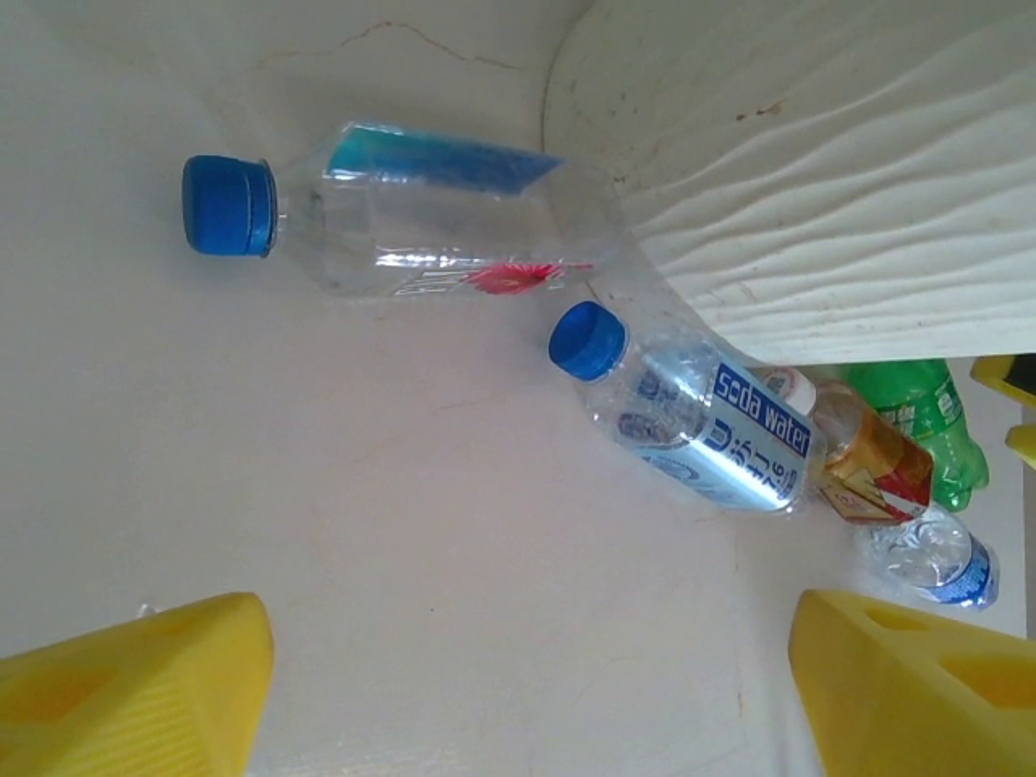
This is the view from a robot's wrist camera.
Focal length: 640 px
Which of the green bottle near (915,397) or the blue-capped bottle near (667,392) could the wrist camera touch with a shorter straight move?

the blue-capped bottle

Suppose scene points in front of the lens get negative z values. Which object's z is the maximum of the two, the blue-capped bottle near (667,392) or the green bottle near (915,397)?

the blue-capped bottle

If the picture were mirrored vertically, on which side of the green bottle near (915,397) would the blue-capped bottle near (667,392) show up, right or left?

left

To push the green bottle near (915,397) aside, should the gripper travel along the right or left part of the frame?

right

